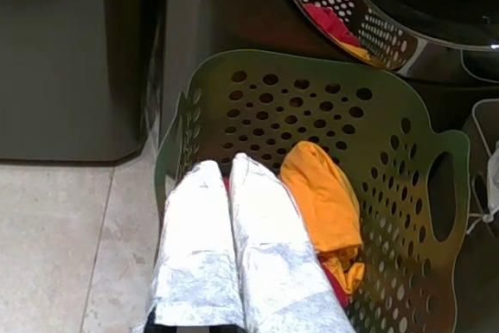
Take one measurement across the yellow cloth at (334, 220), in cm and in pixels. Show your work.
Actual size: about 19.4 cm
Edges: (297, 144), (362, 277)
Size in the image = sqrt((362 - 297)^2 + (277 - 144)^2) = 148 px
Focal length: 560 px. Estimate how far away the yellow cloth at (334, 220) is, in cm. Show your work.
Depth = focal length * actual size / size in the image = 560 * 19.4 / 148 = 73.4 cm
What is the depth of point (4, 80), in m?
0.770
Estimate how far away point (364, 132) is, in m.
0.725
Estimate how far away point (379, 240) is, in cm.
69.1
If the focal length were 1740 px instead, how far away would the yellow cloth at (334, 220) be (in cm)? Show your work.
Depth = focal length * actual size / size in the image = 1740 * 19.4 / 148 = 228.1 cm
